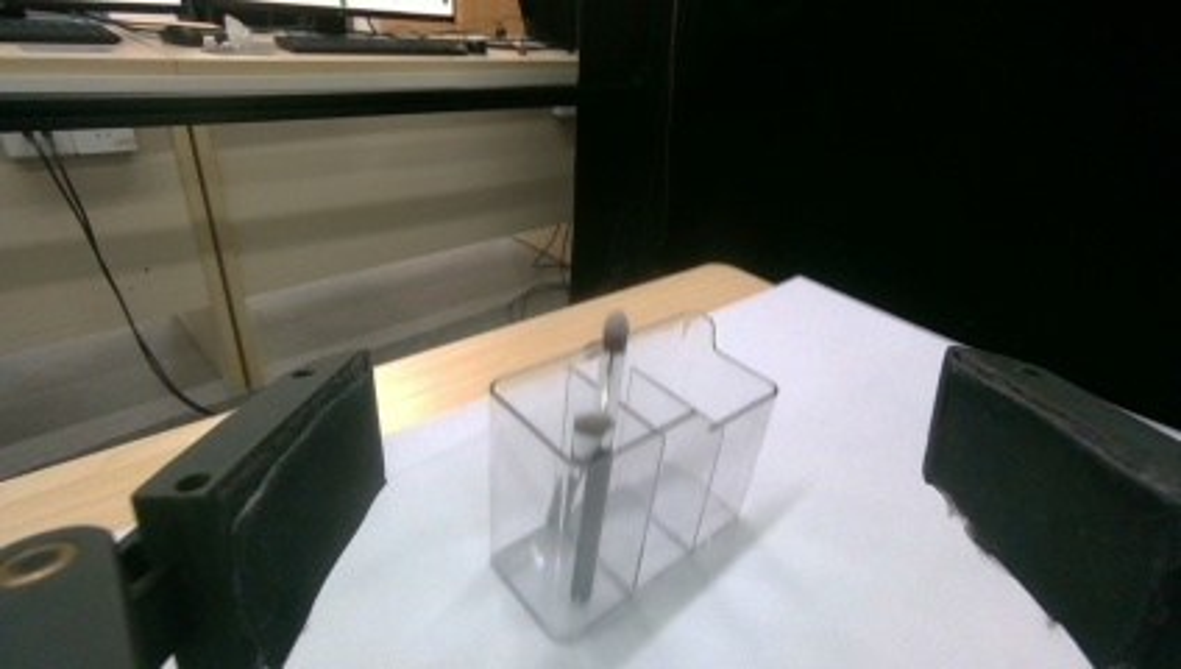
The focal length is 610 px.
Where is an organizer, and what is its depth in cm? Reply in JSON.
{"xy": [633, 466], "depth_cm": 22.3}
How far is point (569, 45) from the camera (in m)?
1.799
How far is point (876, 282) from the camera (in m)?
1.107
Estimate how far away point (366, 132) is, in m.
1.346
